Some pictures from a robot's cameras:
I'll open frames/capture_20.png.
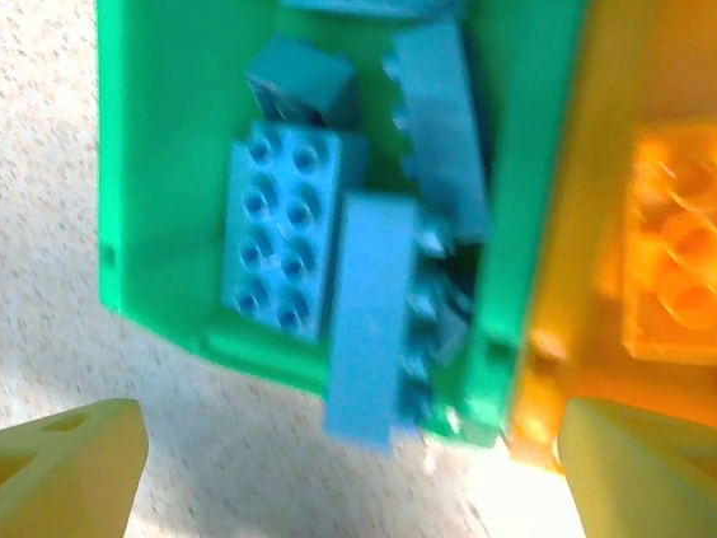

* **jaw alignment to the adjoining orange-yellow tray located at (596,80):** 44 millimeters right, 58 millimeters up
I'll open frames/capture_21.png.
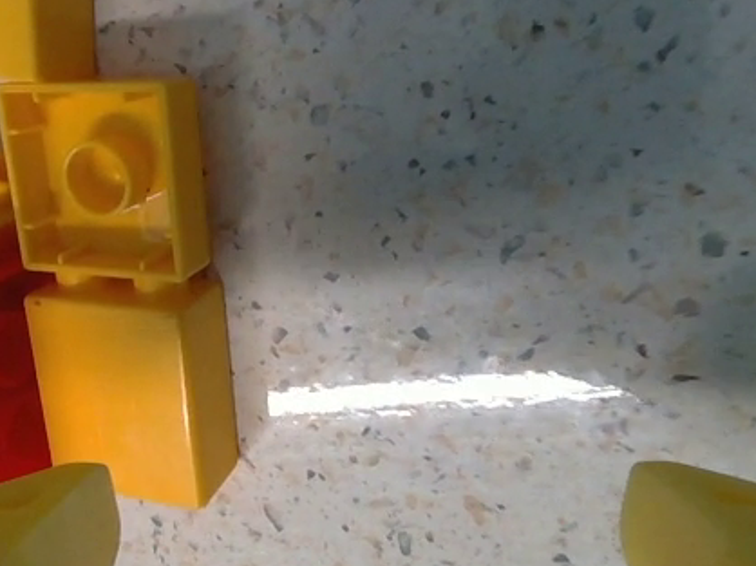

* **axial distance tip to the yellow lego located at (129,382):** 29 millimeters
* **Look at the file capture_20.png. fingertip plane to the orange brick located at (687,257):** 51 millimeters
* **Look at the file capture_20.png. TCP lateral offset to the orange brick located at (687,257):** 93 millimeters right
